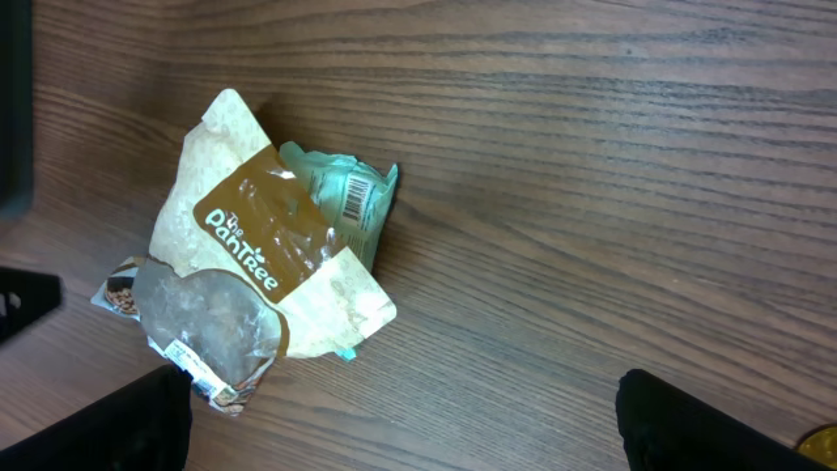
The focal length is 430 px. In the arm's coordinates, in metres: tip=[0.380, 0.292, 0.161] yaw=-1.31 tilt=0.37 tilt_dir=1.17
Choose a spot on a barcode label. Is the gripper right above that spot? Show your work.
Barcode label: at (358, 189)
Going straight down, the gripper lands at: (498, 238)
Offset right in the image ≈ -0.081 m
Offset up in the image ≈ 0.028 m
Image right, in the arm's axes = (cos(yaw), sin(yaw)) = (cos(-1.31), sin(-1.31)) = (0.258, -0.966)
Image up, in the arm's axes = (-sin(yaw), cos(yaw)) = (0.966, 0.258)
Move = offset right × image right + offset up × image up = -0.081 × (0.258, -0.966) + 0.028 × (0.966, 0.258) = (0.006, 0.085) m
Target = tip + move = (0.380, 0.292) + (0.006, 0.085) = (0.386, 0.377) m
Length of the move = √(0.006² + 0.085²) = 0.085 m
Lined up (within 0.02 m)? 0.085 ≥ 0.02, so no
